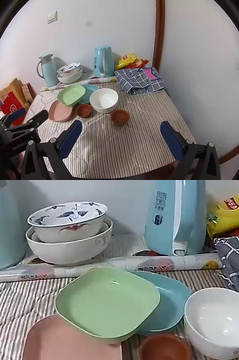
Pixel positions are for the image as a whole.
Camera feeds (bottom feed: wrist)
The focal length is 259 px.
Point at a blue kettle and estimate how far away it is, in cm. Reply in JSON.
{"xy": [177, 210], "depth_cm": 50.8}
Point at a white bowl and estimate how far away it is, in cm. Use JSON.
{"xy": [224, 322], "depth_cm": 41.2}
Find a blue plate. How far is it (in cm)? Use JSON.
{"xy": [167, 304], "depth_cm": 45.9}
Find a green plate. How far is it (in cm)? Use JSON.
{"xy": [106, 304], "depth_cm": 41.0}
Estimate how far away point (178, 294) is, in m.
0.468
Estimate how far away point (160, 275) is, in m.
0.488
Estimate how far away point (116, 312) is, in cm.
39.7
